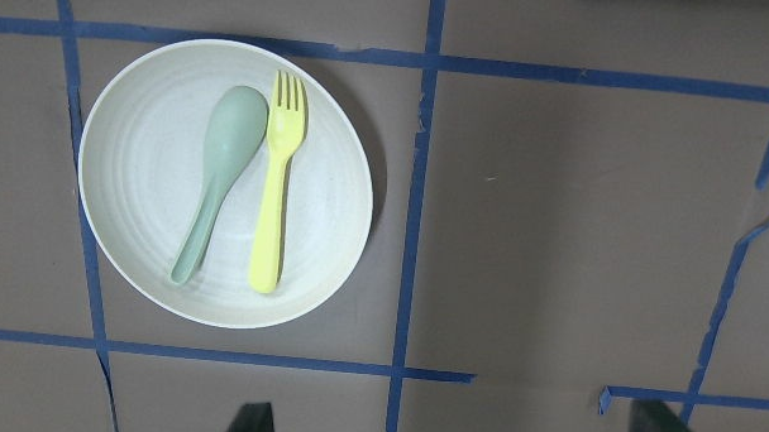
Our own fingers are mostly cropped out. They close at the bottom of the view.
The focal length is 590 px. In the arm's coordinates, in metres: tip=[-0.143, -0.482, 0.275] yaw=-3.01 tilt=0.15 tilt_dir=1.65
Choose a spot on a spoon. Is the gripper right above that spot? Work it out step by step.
Spoon: at (219, 177)
Going straight down, the gripper lands at: (434, 187)
Error right in the picture ≈ -0.148 m
Error up in the picture ≈ 0.011 m
Picture right, in the arm's axes = (cos(yaw), sin(yaw)) = (cos(-3.01), sin(-3.01)) = (-0.991, -0.131)
Picture up, in the arm's axes = (-sin(yaw), cos(yaw)) = (0.131, -0.991)
Move = error right × picture right + error up × picture up = -0.148 × (-0.991, -0.131) + 0.011 × (0.131, -0.991) = (0.148, 0.008) m
New position = tip + move = (-0.143, -0.482) + (0.148, 0.008) = (0.005, -0.474) m
Length of the move = √(0.148² + 0.008²) = 0.148 m
Lined up (within 0.02 m)? 0.148 ≥ 0.02, so no
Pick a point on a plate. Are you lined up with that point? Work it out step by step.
Plate: at (329, 204)
Going straight down, the gripper lands at: (434, 187)
Error right in the picture ≈ -0.075 m
Error up in the picture ≈ -0.011 m
Picture right, in the arm's axes = (cos(yaw), sin(yaw)) = (cos(-3.01), sin(-3.01)) = (-0.991, -0.131)
Picture up, in the arm's axes = (-sin(yaw), cos(yaw)) = (0.131, -0.991)
Move = error right × picture right + error up × picture up = -0.075 × (-0.991, -0.131) + (-0.011) × (0.131, -0.991) = (0.073, 0.021) m
New position = tip + move = (-0.143, -0.482) + (0.073, 0.021) = (-0.070, -0.461) m
Length of the move = √(0.073² + 0.021²) = 0.076 m
Lined up (within 0.02 m)? 0.076 ≥ 0.02, so no
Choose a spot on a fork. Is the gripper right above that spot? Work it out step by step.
Fork: at (272, 185)
Going straight down, the gripper lands at: (434, 187)
Error right in the picture ≈ -0.112 m
Error up in the picture ≈ 0.006 m
Picture right, in the arm's axes = (cos(yaw), sin(yaw)) = (cos(-3.01), sin(-3.01)) = (-0.991, -0.131)
Picture up, in the arm's axes = (-sin(yaw), cos(yaw)) = (0.131, -0.991)
Move = error right × picture right + error up × picture up = -0.112 × (-0.991, -0.131) + 0.006 × (0.131, -0.991) = (0.112, 0.009) m
New position = tip + move = (-0.143, -0.482) + (0.112, 0.009) = (-0.031, -0.473) m
Length of the move = √(0.112² + 0.009²) = 0.112 m
Lined up (within 0.02 m)? 0.112 ≥ 0.02, so no
